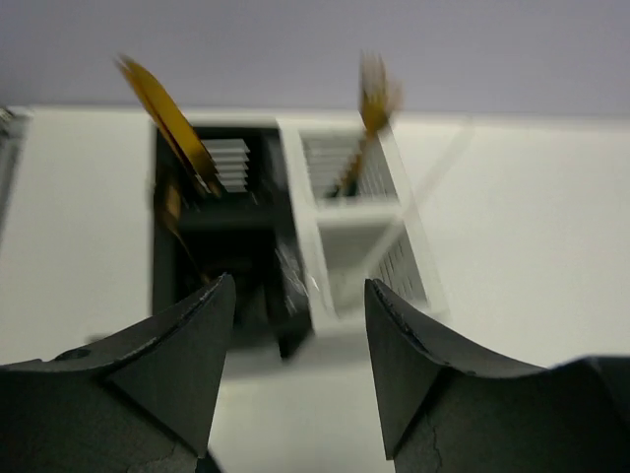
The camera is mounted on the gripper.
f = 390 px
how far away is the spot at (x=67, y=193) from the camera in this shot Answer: Approximately 41.2 cm.
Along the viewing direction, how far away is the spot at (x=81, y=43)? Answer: It's roughly 40.2 cm from the lens.
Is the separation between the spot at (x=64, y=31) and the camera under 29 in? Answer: Yes.
